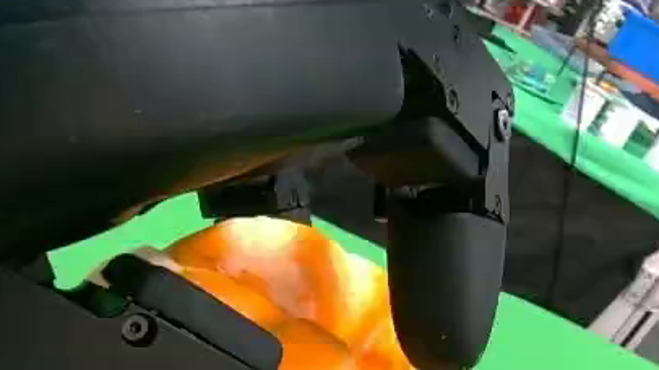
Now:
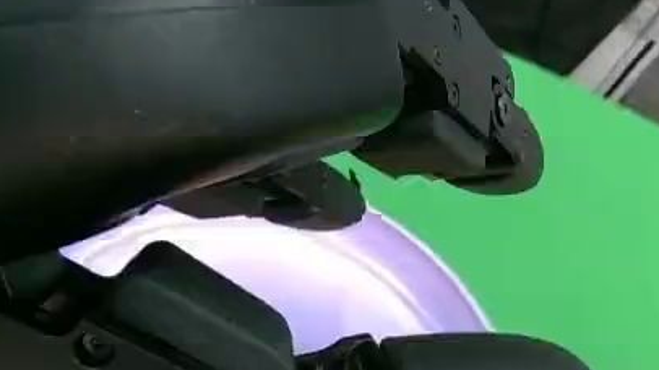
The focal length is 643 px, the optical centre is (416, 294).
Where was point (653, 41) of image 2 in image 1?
[650, 311]
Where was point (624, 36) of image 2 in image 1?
[623, 307]
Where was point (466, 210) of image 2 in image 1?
out of view
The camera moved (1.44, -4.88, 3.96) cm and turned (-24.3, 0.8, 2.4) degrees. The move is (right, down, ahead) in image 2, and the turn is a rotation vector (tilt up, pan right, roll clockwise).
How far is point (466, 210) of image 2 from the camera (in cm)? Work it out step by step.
Match in image 1: out of view, so can't triangulate
Estimated depth ≈ 35.5 cm
